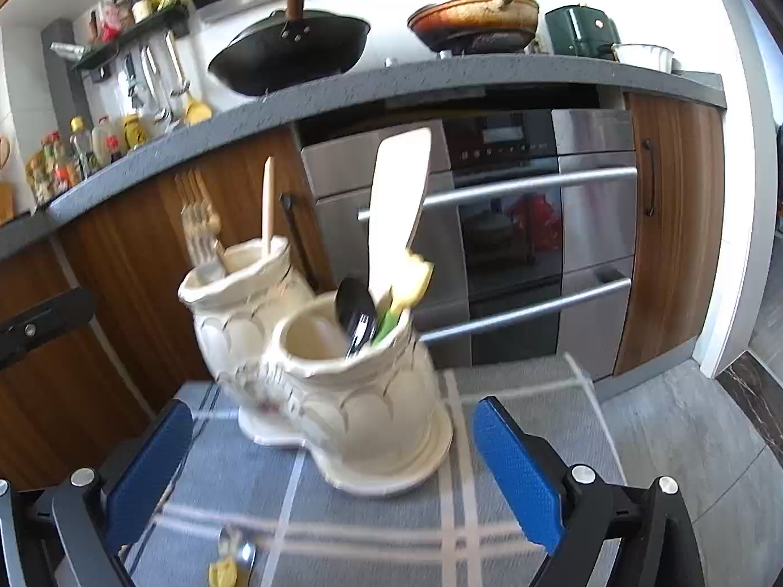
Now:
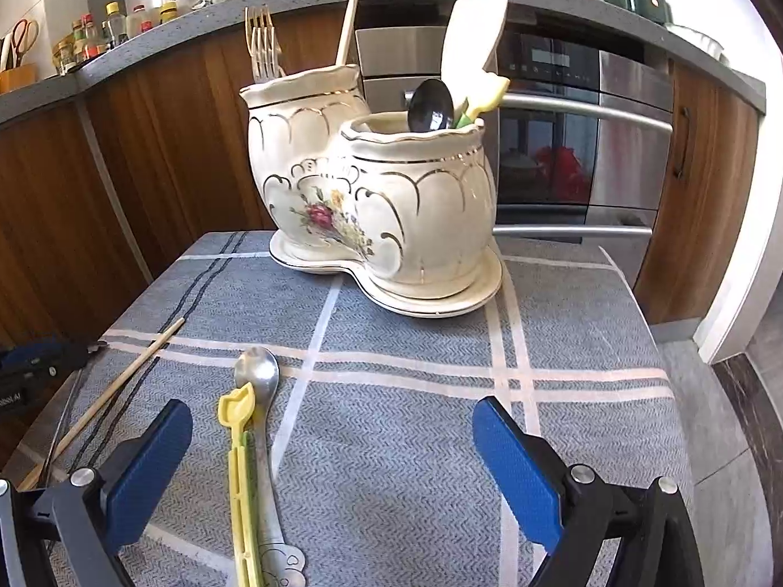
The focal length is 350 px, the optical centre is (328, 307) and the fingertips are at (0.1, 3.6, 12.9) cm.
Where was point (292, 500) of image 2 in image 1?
out of view
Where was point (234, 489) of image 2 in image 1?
out of view
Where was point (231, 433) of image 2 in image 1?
out of view
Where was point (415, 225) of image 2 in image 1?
[346, 439]
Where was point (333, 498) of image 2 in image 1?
out of view
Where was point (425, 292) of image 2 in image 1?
[373, 470]
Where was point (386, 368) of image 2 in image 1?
[344, 539]
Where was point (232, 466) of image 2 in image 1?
out of view
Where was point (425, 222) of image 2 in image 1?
[356, 434]
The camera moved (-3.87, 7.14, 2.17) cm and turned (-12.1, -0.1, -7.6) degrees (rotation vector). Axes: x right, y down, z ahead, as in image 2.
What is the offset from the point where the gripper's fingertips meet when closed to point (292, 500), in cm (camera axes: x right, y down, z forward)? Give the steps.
Match in image 1: out of view, so can't triangulate
Estimated depth ~ 14.1 cm
Right of the camera ~ -1.7 cm
Down from the camera ~ 8.8 cm
From the fingertips = (right, down, depth) - fingertips = (-1.7, 8.8, 14.1) - (0.1, 3.6, 12.9) = (-1.8, 5.2, 1.2) cm
If I closed now, would that point be between the fingertips? no
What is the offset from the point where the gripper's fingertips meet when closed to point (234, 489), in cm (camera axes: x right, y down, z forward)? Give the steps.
Match in image 1: out of view, so can't triangulate
Estimated depth ~ 14.0 cm
Right of the camera ~ -4.3 cm
Down from the camera ~ 8.4 cm
From the fingertips = (right, down, depth) - fingertips = (-4.3, 8.4, 14.0) - (0.1, 3.6, 12.9) = (-4.4, 4.8, 1.1) cm
If I closed now, would that point be between the fingertips? no
